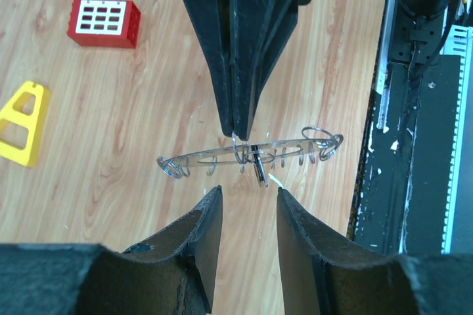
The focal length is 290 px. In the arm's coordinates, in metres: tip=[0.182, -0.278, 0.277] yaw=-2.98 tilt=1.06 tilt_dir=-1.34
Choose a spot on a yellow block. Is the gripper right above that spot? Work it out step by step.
Yellow block: pixel (23, 155)
Where the gripper would land: (269, 202)
Error right in the image ~ -0.375 m
Error up in the image ~ 0.064 m
Image right, in the arm's axes = (cos(yaw), sin(yaw)) = (cos(-2.98), sin(-2.98)) = (-0.987, -0.161)
Image up, in the arm's axes = (-sin(yaw), cos(yaw)) = (0.161, -0.987)
Move = error right * image right + error up * image up = -0.375 * (-0.987, -0.161) + 0.064 * (0.161, -0.987) = (0.380, -0.003) m
Target = tip + move = (0.182, -0.278) + (0.380, -0.003) = (0.562, -0.281) m
Distance to move = sqrt(0.380**2 + (-0.003)**2) = 0.380 m
Lined up (within 0.02 m)? 0.380 >= 0.02, so no
